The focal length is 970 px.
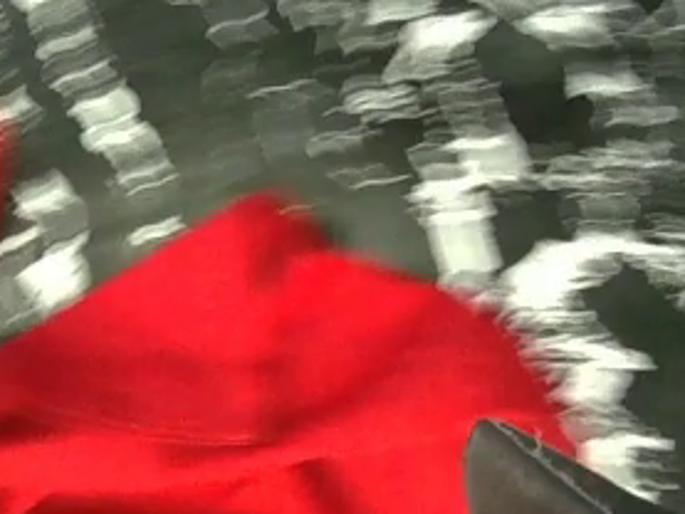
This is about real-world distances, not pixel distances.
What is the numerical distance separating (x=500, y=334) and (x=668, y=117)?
7.7 centimetres

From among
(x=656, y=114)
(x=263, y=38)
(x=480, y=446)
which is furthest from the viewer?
(x=263, y=38)

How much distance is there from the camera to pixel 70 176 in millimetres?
334

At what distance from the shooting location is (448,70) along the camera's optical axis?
297mm

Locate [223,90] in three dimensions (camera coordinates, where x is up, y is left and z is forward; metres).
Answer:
(0.054, 0.039, 0.315)

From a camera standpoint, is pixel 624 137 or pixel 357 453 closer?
pixel 624 137

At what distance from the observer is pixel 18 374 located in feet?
1.055

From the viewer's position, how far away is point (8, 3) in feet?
1.077

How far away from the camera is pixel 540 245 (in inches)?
11.78

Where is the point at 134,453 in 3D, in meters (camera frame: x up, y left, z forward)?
(-0.064, 0.068, 0.309)

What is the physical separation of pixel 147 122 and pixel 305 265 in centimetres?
7.3

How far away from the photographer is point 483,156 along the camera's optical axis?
29.9 cm

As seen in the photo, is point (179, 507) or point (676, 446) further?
point (179, 507)

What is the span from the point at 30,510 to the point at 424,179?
185 mm

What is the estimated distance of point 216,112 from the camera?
1.039 ft

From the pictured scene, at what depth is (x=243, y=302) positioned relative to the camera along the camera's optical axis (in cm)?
31.0

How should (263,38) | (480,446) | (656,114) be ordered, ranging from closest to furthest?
(480,446), (656,114), (263,38)

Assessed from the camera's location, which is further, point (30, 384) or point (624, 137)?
point (30, 384)

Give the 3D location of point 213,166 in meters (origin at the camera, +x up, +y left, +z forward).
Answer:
(0.030, 0.043, 0.320)

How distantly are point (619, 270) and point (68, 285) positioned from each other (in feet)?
0.607

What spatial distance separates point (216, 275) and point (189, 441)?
5.4 centimetres

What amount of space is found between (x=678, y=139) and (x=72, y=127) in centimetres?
19.1

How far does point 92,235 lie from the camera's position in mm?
336
